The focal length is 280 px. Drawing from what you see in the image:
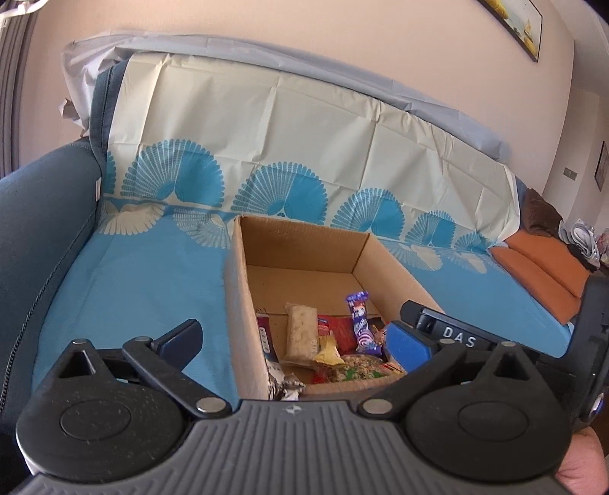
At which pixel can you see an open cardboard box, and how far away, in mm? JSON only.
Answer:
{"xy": [244, 304], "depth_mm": 299}

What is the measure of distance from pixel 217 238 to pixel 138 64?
19.76 inches

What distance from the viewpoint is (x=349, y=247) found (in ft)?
1.884

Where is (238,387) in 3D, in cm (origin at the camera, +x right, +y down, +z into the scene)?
(-7.2, 16.7, 32.4)

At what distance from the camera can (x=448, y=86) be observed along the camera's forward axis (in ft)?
2.915

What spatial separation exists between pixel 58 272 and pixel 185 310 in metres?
0.246

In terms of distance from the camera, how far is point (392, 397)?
0.206 ft

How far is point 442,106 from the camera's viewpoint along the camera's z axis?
87.8 cm

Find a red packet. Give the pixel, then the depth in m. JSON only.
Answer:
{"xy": [341, 329], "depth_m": 0.399}

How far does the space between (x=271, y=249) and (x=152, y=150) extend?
0.384 metres

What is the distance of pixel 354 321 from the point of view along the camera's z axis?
405mm

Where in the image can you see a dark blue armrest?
[34,235]

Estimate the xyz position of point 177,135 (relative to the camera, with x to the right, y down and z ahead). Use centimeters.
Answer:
(-28.7, -28.8, 59.6)

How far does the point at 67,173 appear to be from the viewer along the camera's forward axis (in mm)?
401

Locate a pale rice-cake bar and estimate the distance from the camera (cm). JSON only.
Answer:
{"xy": [300, 332], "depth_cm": 37.9}

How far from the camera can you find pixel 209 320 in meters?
0.426

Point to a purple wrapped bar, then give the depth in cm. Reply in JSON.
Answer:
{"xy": [359, 320], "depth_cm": 39.9}

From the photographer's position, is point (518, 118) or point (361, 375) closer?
point (361, 375)

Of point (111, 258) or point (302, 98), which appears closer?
point (111, 258)

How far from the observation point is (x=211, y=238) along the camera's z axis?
62.6 cm

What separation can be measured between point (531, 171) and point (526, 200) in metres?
0.369

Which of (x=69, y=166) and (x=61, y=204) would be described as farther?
(x=69, y=166)
